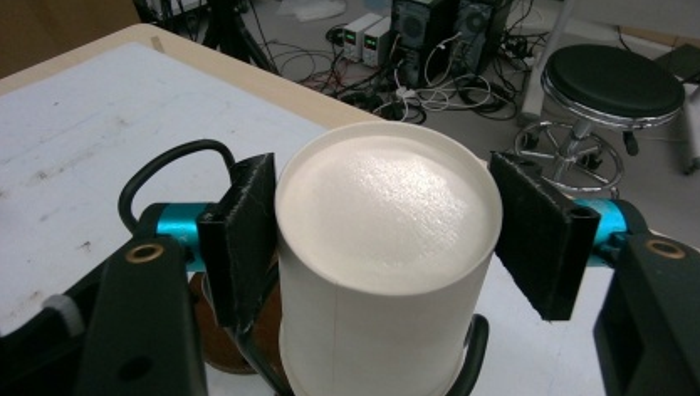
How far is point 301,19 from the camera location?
6.904 ft

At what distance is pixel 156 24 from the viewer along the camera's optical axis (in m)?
1.84

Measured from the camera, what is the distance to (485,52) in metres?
1.62

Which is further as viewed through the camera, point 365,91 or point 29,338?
point 365,91

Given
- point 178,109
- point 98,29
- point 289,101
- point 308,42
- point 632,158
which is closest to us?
point 178,109

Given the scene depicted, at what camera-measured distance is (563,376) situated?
0.25 meters

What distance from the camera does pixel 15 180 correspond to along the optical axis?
0.36 metres

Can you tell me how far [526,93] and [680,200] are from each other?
0.66 metres

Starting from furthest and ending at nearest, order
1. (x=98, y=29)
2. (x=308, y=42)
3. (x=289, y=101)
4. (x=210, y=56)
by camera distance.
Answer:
(x=308, y=42) > (x=98, y=29) > (x=210, y=56) > (x=289, y=101)

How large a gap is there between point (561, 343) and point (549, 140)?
1300mm

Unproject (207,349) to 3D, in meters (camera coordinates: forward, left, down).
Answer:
(0.248, 0.097, 0.104)

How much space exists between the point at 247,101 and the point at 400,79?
131.0cm

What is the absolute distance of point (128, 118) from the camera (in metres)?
0.43

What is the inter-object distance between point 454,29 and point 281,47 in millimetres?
881

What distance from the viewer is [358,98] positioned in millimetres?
1575

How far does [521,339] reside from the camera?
26.3cm

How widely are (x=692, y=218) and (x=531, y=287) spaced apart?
1546 mm

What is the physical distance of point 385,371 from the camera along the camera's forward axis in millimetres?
92

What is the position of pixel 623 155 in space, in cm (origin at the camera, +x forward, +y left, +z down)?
(136.1, -103.3, -16.2)

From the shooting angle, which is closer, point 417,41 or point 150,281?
point 150,281

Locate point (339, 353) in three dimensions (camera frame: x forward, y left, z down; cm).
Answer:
(9.2, 0.3, 3.9)

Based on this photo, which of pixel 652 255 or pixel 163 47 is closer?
pixel 652 255

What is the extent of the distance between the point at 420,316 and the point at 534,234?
0.03 metres
